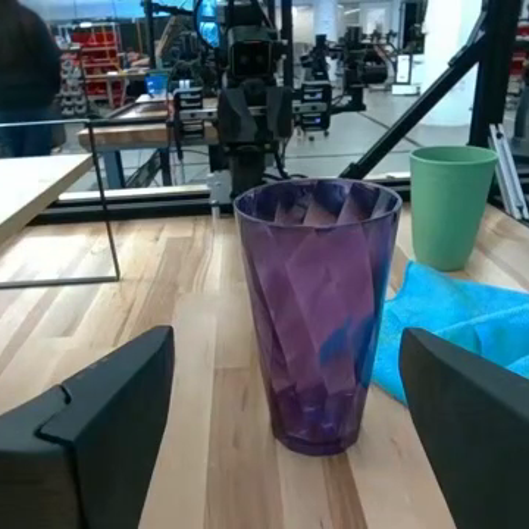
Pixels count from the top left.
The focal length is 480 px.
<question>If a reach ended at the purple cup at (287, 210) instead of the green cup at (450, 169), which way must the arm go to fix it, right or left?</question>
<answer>Right.</answer>
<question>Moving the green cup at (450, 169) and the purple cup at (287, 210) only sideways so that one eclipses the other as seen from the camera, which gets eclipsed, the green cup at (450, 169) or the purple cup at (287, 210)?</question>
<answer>The green cup.</answer>
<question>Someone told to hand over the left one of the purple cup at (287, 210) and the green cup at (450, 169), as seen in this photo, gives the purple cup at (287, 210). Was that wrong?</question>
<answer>No.</answer>
